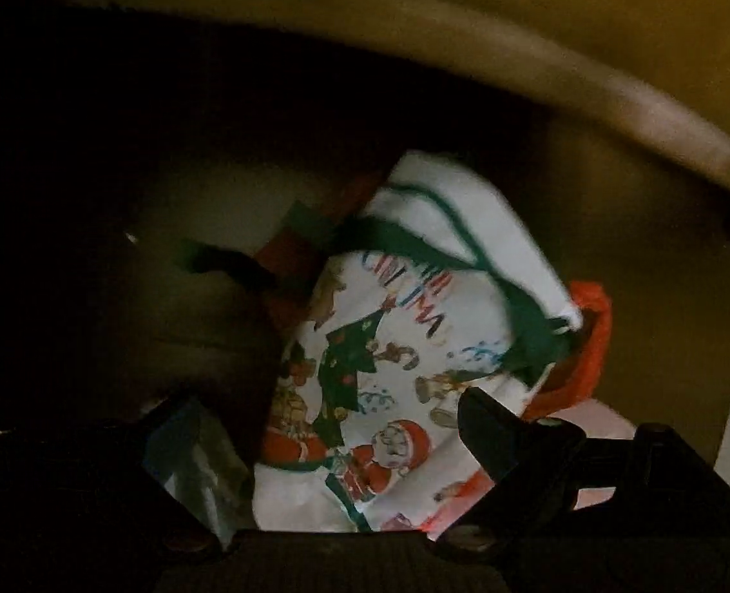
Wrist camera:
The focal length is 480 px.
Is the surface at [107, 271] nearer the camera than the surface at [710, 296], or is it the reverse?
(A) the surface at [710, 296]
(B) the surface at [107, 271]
B
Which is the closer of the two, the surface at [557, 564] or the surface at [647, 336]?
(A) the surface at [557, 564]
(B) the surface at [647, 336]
A
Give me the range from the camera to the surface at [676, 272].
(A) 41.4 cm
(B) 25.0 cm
B
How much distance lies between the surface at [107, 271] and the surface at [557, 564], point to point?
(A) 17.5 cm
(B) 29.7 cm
A
